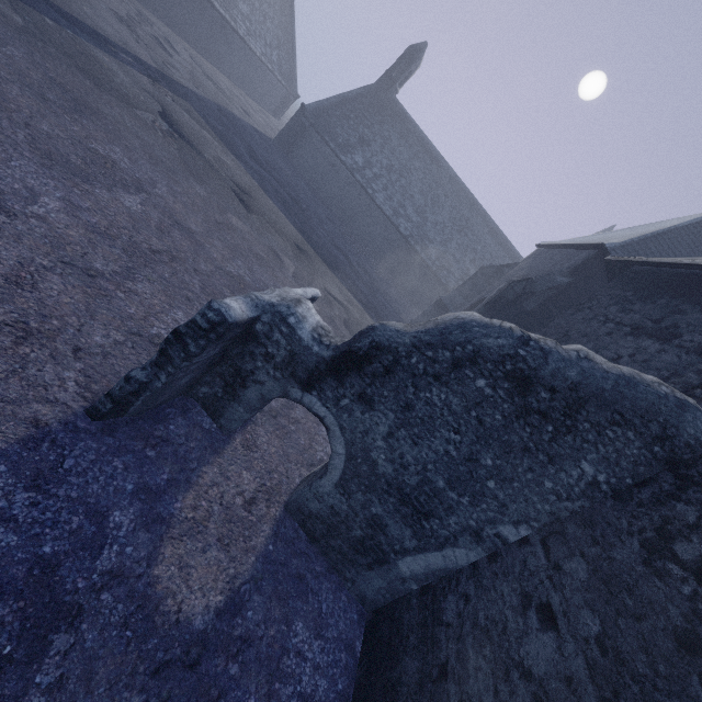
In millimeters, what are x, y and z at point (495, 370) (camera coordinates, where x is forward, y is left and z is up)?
(3791, -1558, -207)

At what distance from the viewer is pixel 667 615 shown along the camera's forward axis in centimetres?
262

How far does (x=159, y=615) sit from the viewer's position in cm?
306

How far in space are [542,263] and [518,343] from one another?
41.7ft

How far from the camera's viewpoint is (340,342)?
15.0 feet

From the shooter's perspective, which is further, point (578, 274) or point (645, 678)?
point (578, 274)

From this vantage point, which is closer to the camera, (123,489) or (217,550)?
(123,489)

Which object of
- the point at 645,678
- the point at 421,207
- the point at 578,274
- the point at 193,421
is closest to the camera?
the point at 645,678

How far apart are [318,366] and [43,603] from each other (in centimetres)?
304

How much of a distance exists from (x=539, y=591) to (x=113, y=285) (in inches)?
252

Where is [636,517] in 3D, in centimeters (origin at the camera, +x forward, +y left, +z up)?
(336, -273, -159)

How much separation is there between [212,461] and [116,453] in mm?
1112

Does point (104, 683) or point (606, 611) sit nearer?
point (104, 683)

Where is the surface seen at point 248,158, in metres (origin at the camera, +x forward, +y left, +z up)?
(16.34, 4.78, 8.96)

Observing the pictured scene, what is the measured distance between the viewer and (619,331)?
7375 mm

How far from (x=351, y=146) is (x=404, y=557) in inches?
1102

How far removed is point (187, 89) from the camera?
15641 millimetres

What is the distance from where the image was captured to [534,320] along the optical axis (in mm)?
12055

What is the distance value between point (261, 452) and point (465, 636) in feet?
10.8

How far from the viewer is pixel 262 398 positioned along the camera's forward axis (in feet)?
15.1

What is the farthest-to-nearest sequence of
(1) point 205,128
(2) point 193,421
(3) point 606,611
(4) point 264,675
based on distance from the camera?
(1) point 205,128, (2) point 193,421, (4) point 264,675, (3) point 606,611

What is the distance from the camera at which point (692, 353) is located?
17.9ft

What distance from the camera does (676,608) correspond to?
8.58 feet
